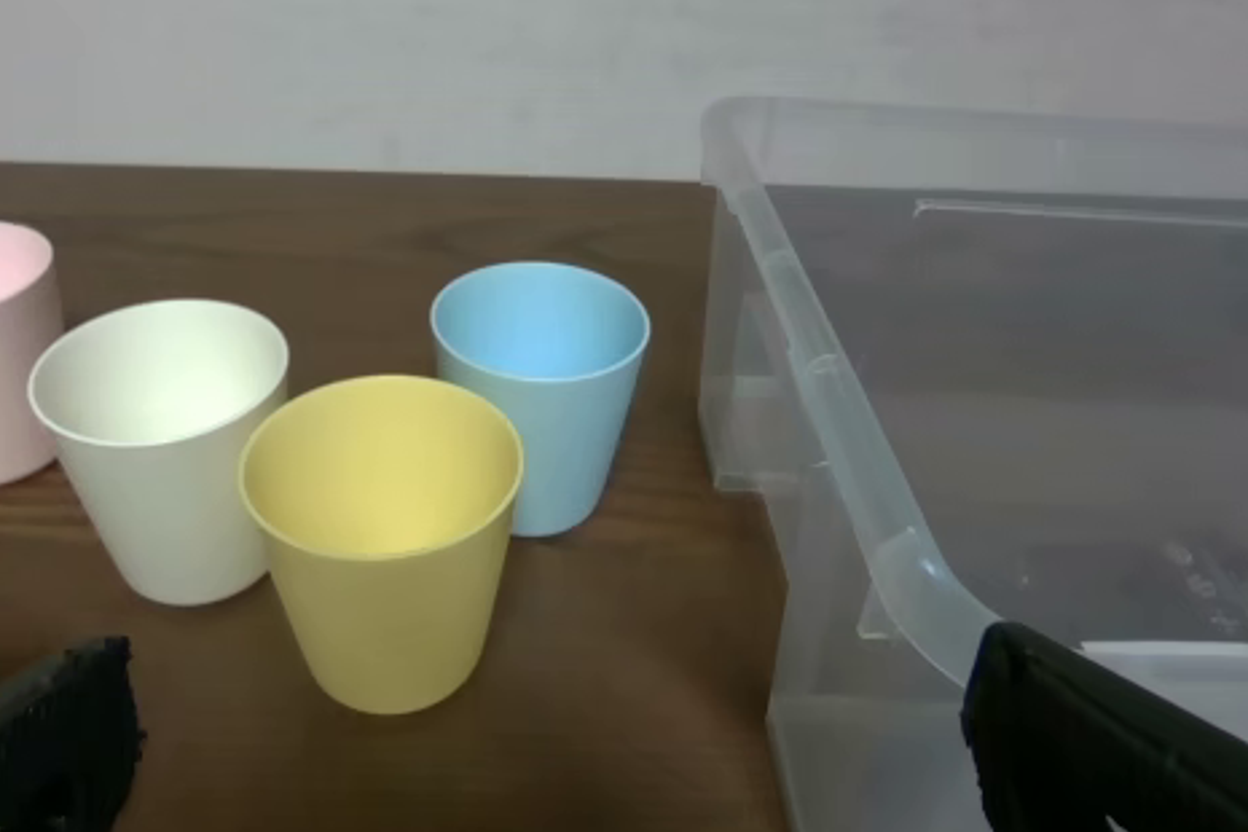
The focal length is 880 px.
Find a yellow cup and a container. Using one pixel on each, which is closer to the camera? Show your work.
Yellow cup: pixel (382, 462), depth ≈ 27.9 cm
Container: pixel (1045, 355), depth ≈ 40.7 cm
Comparison: 27.9 < 40.7
Closer to the camera: yellow cup
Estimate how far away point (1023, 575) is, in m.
0.327
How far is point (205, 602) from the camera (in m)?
0.298
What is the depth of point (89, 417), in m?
0.287
